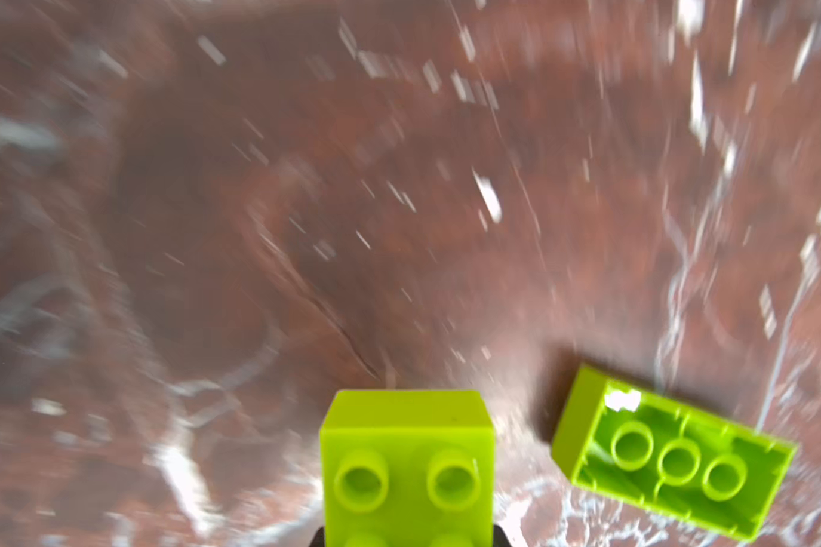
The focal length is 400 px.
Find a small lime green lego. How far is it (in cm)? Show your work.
Location: (407, 444)
Endpoints: (325, 536), (491, 536)
Apparent size = 491 - 325 = 166 px
True size ≈ 3.0 cm
Distance = focal length * true size / apparent size = 400 * 3.0 / 166 = 7.2 cm
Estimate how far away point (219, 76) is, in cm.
12.7
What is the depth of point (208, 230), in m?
0.13
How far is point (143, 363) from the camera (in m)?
0.14
